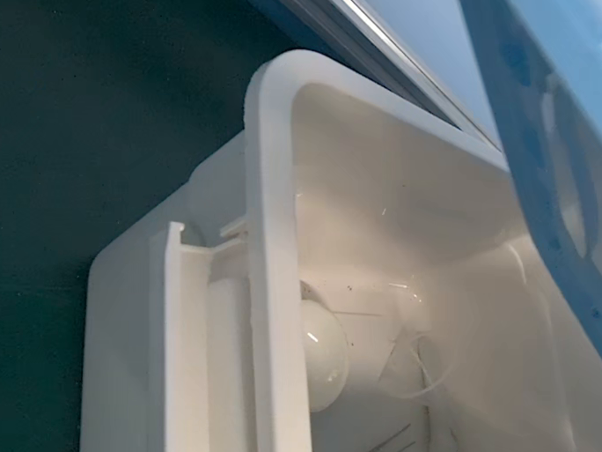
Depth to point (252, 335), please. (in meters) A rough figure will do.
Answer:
around 0.20 meters
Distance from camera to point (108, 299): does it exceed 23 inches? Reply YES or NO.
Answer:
NO
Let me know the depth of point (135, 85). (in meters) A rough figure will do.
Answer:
around 0.39 meters
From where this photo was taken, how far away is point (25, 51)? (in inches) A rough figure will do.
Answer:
around 14 inches
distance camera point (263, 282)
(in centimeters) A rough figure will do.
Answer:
around 19 centimeters
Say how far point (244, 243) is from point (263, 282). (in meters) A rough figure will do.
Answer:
around 0.03 meters
